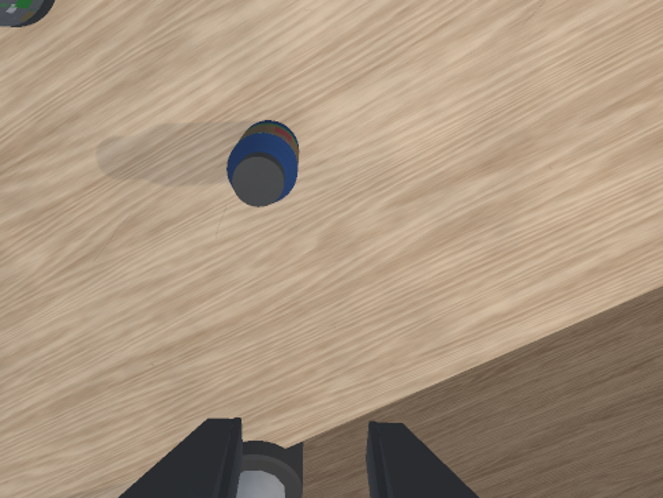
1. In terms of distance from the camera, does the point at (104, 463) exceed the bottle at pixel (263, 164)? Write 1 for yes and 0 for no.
1
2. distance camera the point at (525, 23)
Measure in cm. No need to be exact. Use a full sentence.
Seen from the camera, the point at (525, 23) lies at a depth of 34 cm.
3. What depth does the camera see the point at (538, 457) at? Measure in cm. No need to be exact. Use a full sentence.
The point at (538, 457) has a depth from the camera of 142 cm.
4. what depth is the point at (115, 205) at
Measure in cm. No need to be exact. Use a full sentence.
The range from the camera to the point at (115, 205) is 38 cm.
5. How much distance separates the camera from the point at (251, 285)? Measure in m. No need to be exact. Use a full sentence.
The camera is separated from the point at (251, 285) by 0.41 m.
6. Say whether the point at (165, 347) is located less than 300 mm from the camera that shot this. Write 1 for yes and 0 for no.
0
